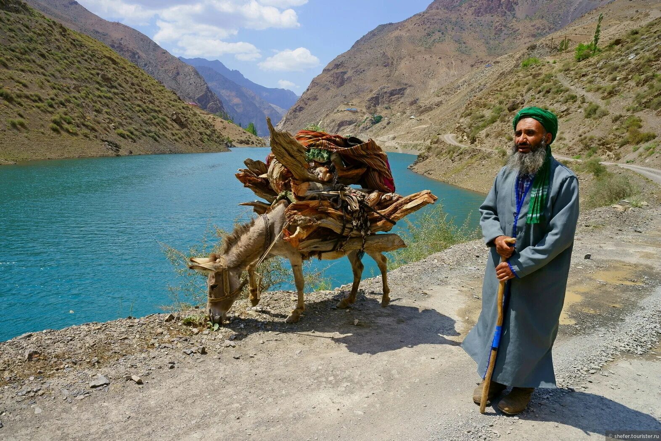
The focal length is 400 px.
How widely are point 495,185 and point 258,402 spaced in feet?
9.85

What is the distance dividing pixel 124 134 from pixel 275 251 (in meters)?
52.2

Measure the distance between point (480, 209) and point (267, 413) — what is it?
272cm

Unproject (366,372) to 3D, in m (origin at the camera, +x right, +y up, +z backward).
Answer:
(0.39, -1.65, -4.39)

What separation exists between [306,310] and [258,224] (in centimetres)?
162

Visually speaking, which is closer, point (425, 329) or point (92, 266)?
point (425, 329)

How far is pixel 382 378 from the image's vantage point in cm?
427

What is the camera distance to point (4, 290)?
1061 cm

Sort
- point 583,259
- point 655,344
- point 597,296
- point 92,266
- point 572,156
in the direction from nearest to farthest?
point 655,344, point 597,296, point 583,259, point 92,266, point 572,156

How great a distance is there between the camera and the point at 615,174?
19375mm

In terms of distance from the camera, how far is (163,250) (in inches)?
543

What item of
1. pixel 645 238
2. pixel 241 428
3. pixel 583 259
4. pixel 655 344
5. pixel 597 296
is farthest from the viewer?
pixel 645 238

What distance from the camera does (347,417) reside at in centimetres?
361

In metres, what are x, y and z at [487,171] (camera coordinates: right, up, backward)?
(12.91, 4.04, -33.38)

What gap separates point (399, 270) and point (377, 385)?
4259 millimetres

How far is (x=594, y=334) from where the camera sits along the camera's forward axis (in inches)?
202

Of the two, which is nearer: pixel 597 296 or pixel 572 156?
pixel 597 296

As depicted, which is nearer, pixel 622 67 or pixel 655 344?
pixel 655 344

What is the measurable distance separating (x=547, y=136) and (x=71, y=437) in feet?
15.1

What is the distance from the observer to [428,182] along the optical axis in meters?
37.5

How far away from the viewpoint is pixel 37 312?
9555 millimetres

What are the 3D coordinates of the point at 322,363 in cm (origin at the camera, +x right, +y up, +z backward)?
(-9, -162, -459)

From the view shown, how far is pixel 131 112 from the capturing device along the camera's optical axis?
5547cm
